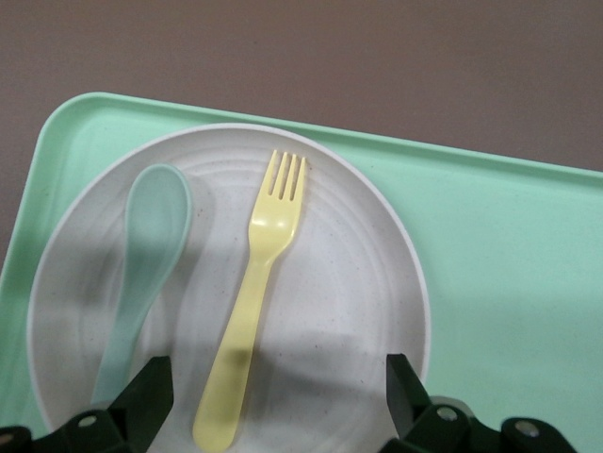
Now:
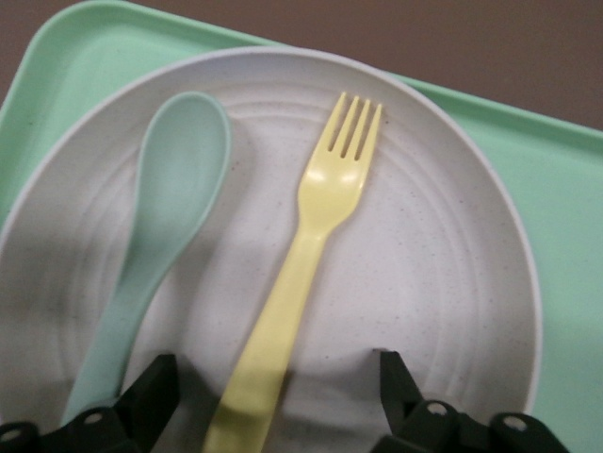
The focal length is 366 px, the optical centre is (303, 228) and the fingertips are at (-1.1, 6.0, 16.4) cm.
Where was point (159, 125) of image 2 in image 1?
[137, 192]
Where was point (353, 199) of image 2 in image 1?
[290, 231]
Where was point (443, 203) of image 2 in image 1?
[361, 227]
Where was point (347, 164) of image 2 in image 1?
[283, 205]
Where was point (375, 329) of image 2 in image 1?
[316, 331]
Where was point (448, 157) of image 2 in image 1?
[359, 192]
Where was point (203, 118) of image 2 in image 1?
[169, 182]
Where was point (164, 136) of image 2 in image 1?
[142, 199]
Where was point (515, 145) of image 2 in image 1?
[423, 170]
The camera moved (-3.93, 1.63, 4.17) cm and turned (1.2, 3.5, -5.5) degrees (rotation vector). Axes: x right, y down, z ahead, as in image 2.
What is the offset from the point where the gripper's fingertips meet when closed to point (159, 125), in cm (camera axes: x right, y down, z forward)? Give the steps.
Same point in image 1: (137, 192)
Lens distortion: small
With the camera's turn undone = (137, 192) rotated by (-1.2, -3.5, 5.5) degrees = (114, 181)
Shift in y = 181 - 125 = 56 px
Pixels from centre = 181 - 228 = -47 px
Depth = (focal length · move down - pixels from centre · move ahead) / shift = (366 · 1.63 - (-47) · 4.17) / 56 = (596.58 - (-195.99)) / 56 = 792.57 / 56 = 14.2 cm
Right of the camera = (x - centre x) · depth / focal length = (159 - 303) · 14.2 / 366 = -5.6 cm
Down from the camera = (y - centre y) · depth / focal length = (125 - 228) · 14.2 / 366 = -4.0 cm
Offset = (right, down, depth) - fingertips = (-5.6, -4.0, 14.2) - (-1.1, 6.0, 16.4) = (-4.5, -10.0, -2.2) cm
Between the fingers? no
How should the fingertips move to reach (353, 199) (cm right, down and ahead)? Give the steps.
Same point in image 1: (290, 231)
Lens distortion: small
With the camera's turn undone = (290, 231) rotated by (-1.2, -3.5, 5.5) degrees = (267, 236)
Shift in x = 267 - 353 = -86 px
Pixels from centre = 267 - 303 = -36 px
Depth = (focal length · move right - pixels from centre · move ahead) / shift = (366 · (-3.93) - (-36) · 4.17) / (-86) = (-1438.38 - (-150.12)) / (-86) = -1288.26 / (-86) = 15.0 cm
Right of the camera = (x - centre x) · depth / focal length = (353 - 303) · 15.0 / 366 = 2.0 cm
Down from the camera = (y - centre y) · depth / focal length = (199 - 228) · 15.0 / 366 = -1.2 cm
Offset = (right, down, depth) - fingertips = (2.0, -1.2, 15.0) - (-1.1, 6.0, 16.4) = (3.1, -7.2, -1.4) cm
Between the fingers? no
